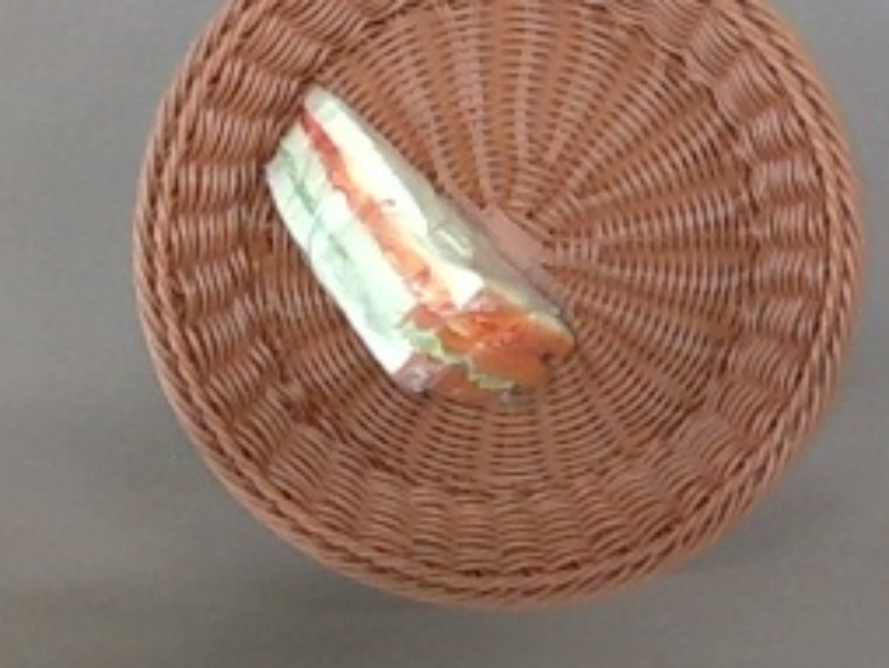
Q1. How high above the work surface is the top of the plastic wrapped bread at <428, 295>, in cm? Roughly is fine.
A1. 13

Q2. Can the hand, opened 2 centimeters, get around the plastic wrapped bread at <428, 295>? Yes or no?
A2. no

